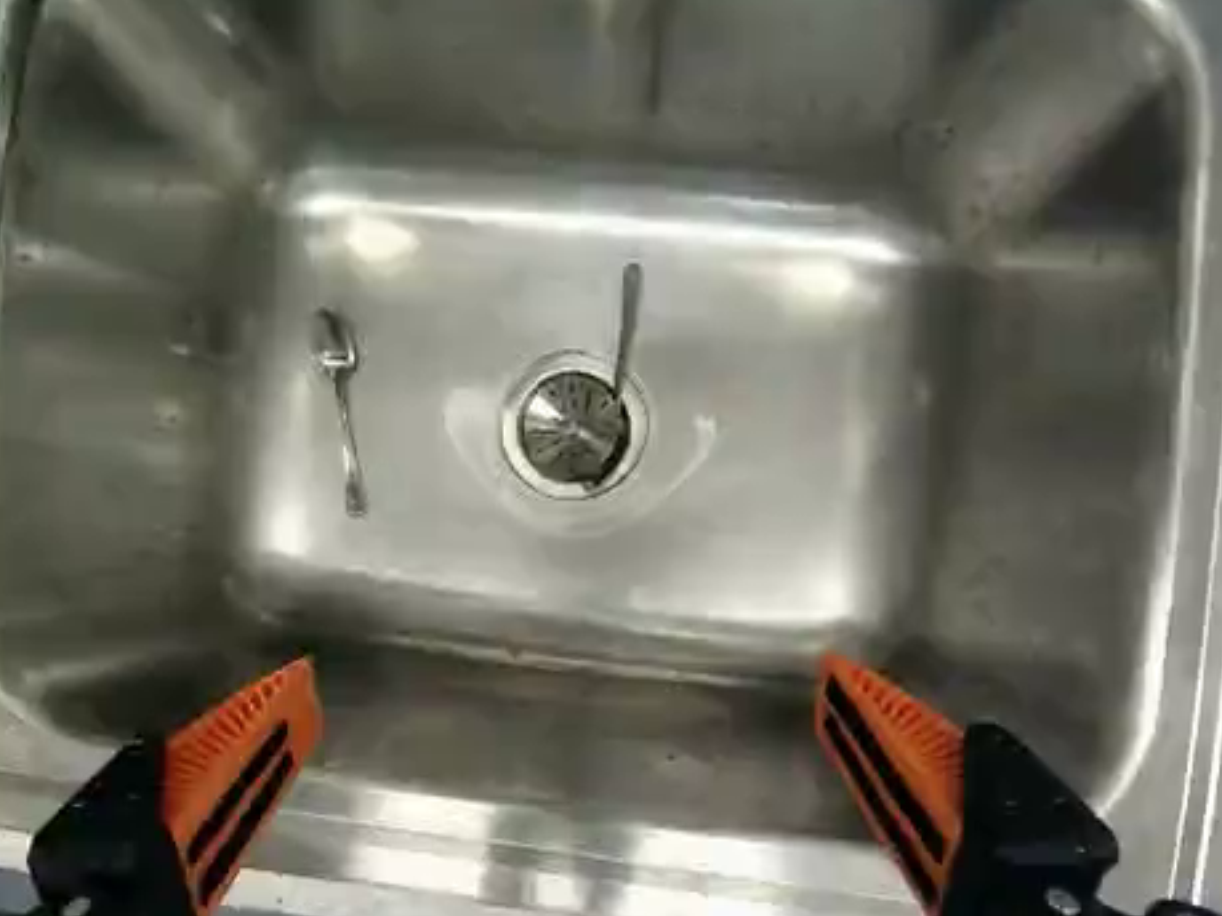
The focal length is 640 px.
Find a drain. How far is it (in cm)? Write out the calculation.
Position in the image: (571, 435)
Edge pixels: (575, 352), (575, 496)
Apparent span = 496 - 352 = 144 px
Physical span ≈ 10.8 cm
Depth = focal length × physical span / apparent span = 640 × 10.8 / 144 = 48.0 cm
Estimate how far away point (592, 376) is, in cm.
48.0
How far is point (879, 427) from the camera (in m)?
0.456
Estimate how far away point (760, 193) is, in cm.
45.3
